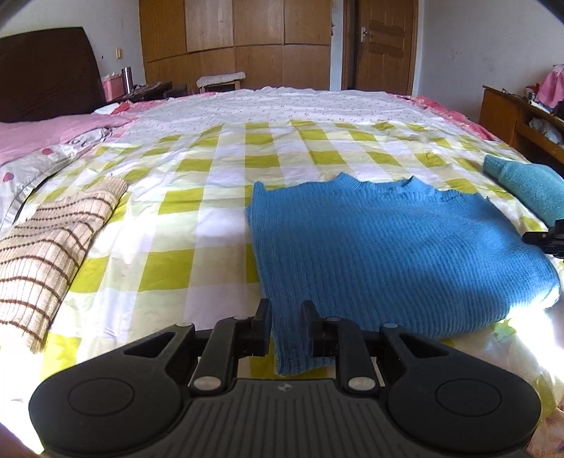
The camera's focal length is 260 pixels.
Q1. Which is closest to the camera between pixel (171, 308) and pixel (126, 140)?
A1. pixel (171, 308)

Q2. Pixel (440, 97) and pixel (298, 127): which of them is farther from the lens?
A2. pixel (440, 97)

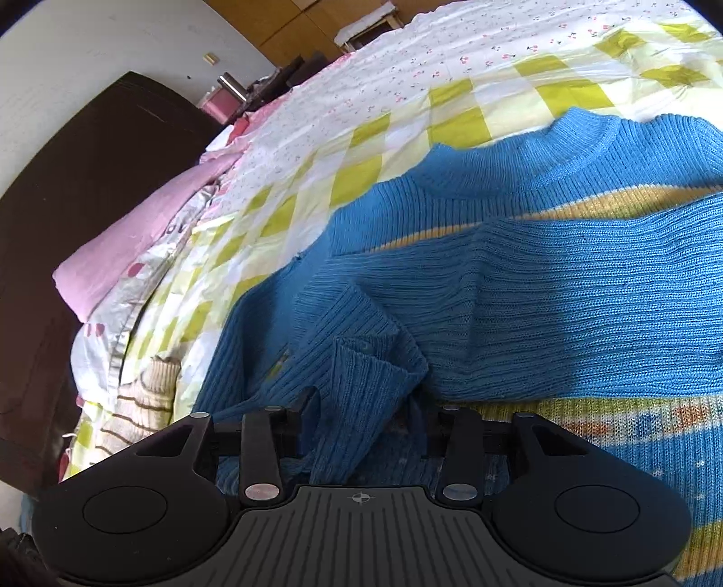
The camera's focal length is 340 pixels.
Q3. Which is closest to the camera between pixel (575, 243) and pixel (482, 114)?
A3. pixel (575, 243)

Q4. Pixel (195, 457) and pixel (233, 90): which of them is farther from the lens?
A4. pixel (233, 90)

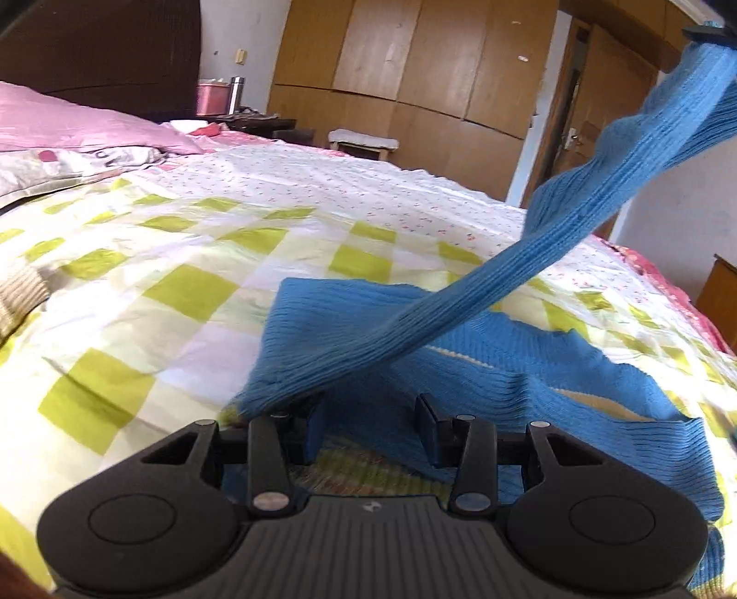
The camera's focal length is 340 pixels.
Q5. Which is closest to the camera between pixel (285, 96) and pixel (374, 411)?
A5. pixel (374, 411)

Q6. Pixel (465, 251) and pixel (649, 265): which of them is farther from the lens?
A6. pixel (649, 265)

